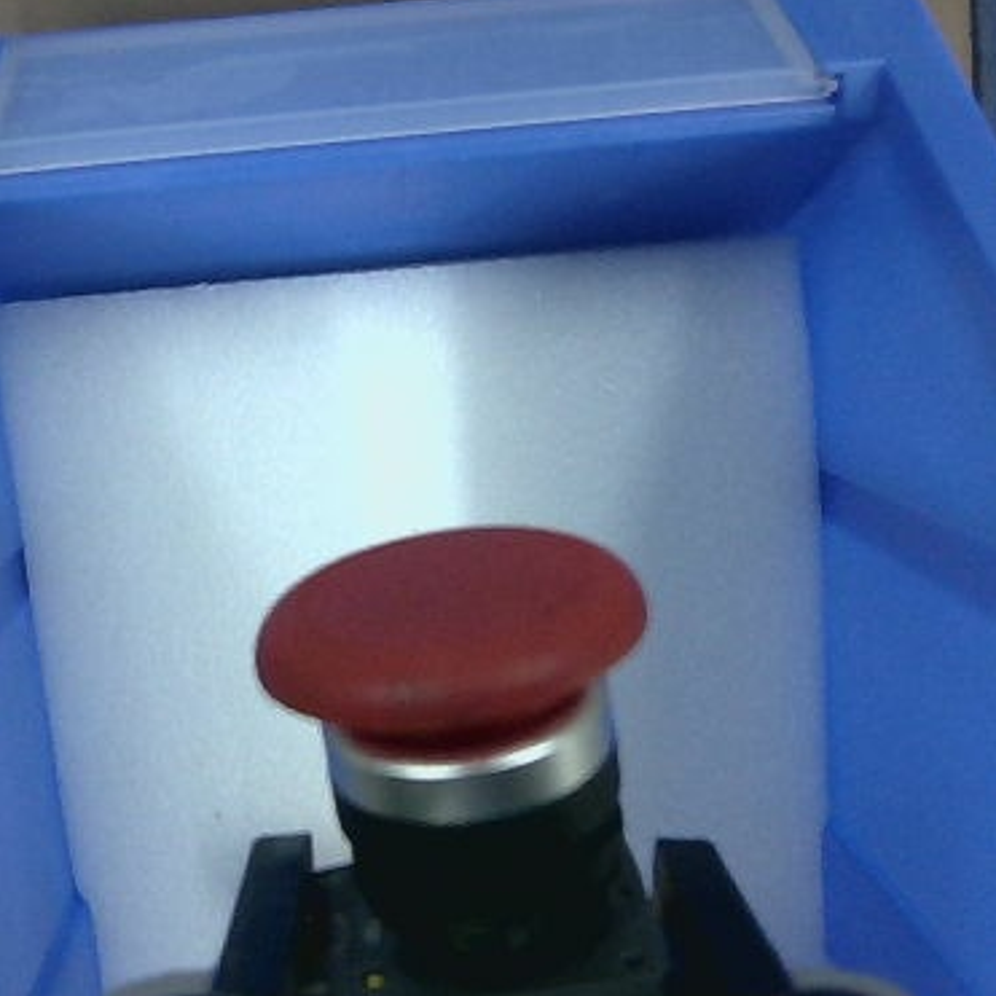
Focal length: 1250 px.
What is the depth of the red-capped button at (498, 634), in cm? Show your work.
Actual size ≈ 4.4 cm
Edges: (262, 674), (646, 610)
Size in pixels = √((646 − 262)² + (674 − 610)²) = 389 px
Distance = focal length × actual size / size in pixels = 1250 × 4.4 / 389 = 14.1 cm
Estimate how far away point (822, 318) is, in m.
0.26
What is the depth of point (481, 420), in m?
0.27
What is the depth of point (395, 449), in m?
0.27
